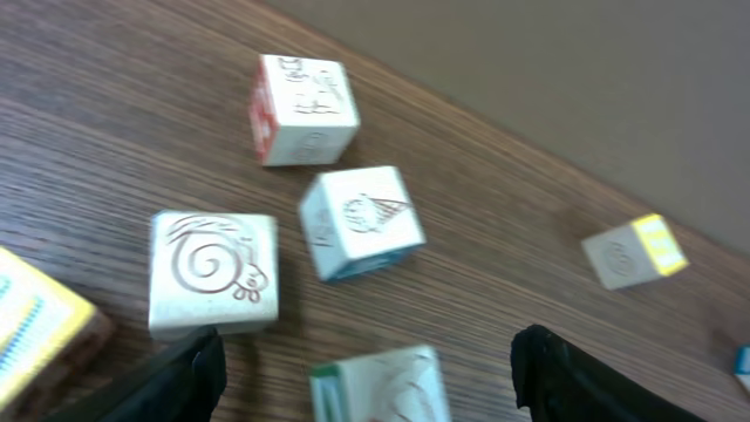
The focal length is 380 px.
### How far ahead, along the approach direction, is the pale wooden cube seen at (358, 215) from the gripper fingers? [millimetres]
43

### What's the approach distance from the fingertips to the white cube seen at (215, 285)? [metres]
0.010

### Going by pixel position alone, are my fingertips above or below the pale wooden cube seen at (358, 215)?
below

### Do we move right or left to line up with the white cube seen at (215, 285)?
left

